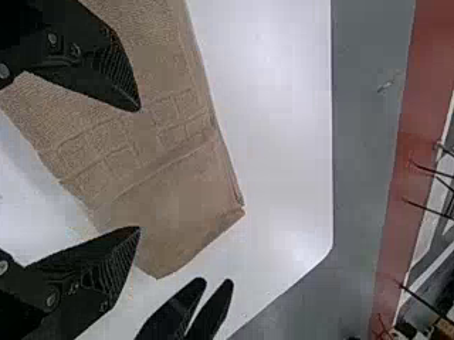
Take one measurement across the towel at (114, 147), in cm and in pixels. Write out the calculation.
Physical size ≈ 17.3 cm
Endpoints: (65, 188), (204, 75)
Size in the image = sqrt((204 - 65)^2 + (188 - 75)^2) = 179 px
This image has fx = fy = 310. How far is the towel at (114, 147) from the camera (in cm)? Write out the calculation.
Depth = focal length * physical size / size in the image = 310 * 17.3 / 179 = 30.0 cm
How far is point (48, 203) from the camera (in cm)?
29.8
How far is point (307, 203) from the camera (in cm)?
57.4
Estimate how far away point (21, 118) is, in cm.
24.0
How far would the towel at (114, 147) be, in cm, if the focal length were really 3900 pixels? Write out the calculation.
Depth = focal length * physical size / size in the image = 3900 * 17.3 / 179 = 376.9 cm
